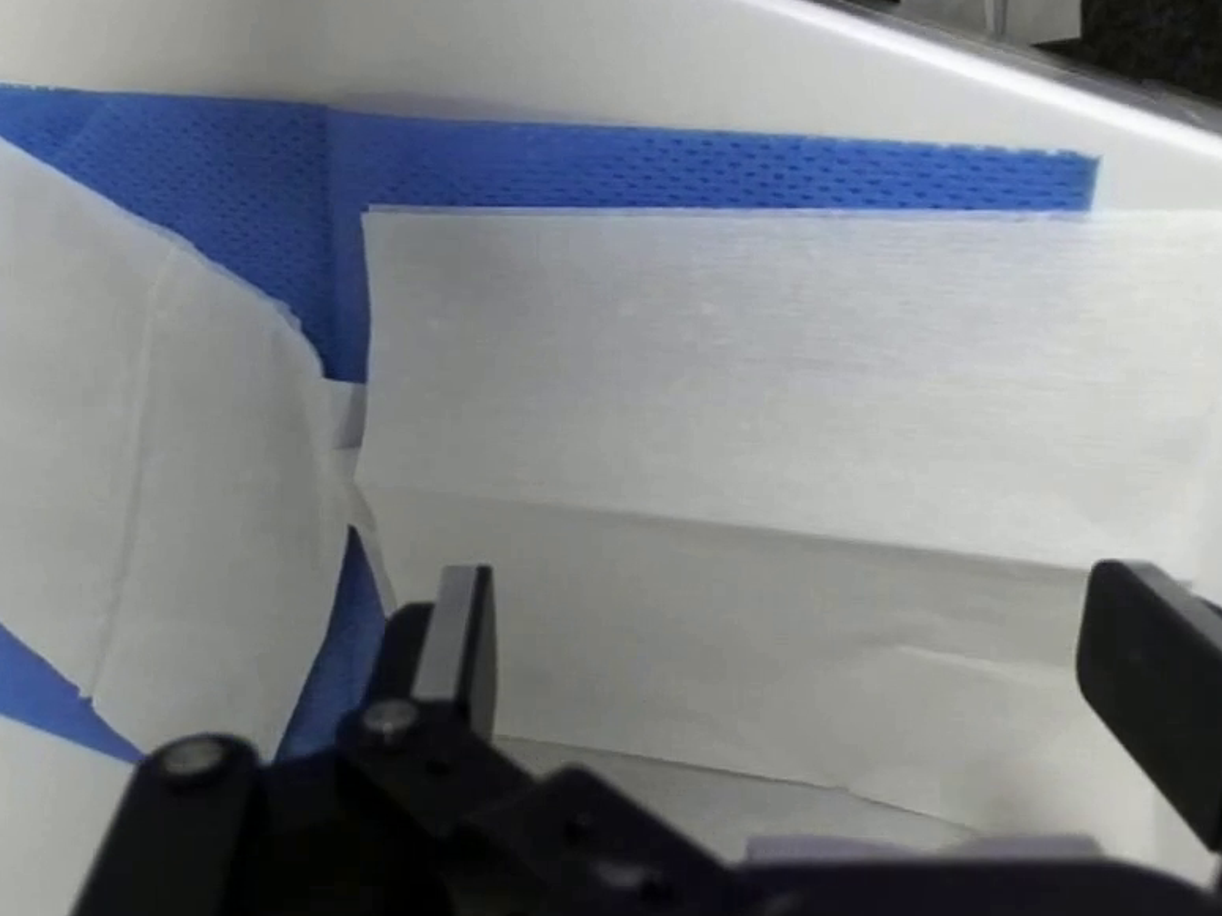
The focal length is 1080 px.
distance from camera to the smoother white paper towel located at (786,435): 261 mm
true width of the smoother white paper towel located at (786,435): 201 mm
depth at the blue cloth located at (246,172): 302 mm
